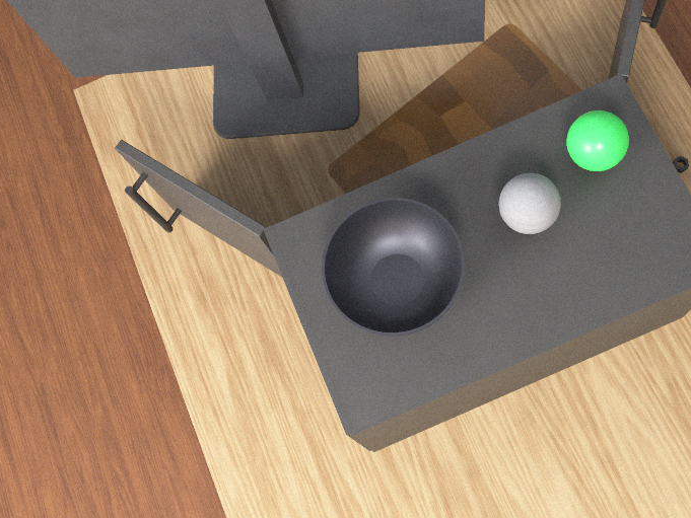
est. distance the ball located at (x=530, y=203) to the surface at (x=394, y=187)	0.17 metres
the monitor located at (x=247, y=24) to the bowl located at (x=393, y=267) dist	0.38 metres
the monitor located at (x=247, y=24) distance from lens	1.14 metres
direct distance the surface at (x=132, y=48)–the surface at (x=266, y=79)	0.19 metres
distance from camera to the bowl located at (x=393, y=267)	1.01 metres
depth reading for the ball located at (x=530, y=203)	0.95 metres
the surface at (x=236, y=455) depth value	1.21 metres
